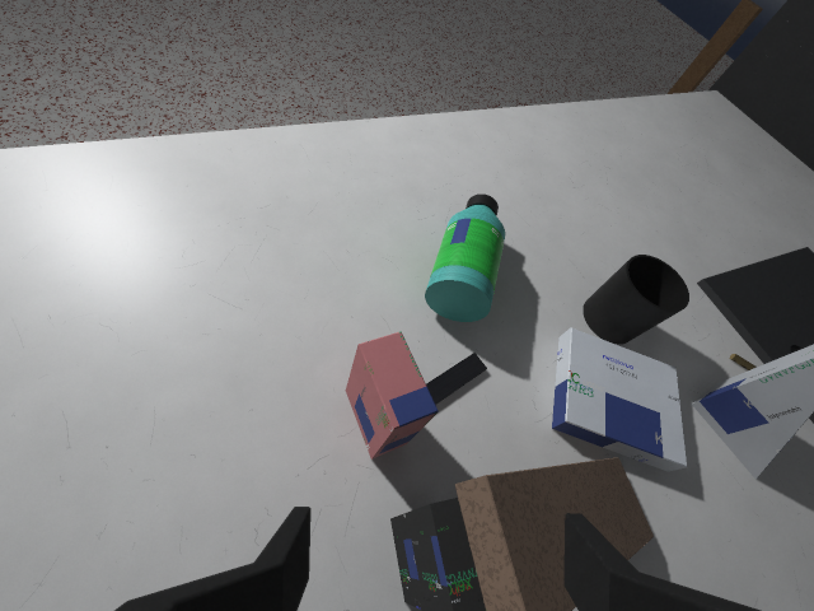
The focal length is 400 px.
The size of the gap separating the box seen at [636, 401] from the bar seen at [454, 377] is 2 inches.
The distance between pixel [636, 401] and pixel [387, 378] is 8 inches.
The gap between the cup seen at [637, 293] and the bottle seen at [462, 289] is 4 inches.
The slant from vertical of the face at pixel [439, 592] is 0 deg.
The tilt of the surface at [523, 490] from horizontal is 35 deg.
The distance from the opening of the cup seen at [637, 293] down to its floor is 2 inches.
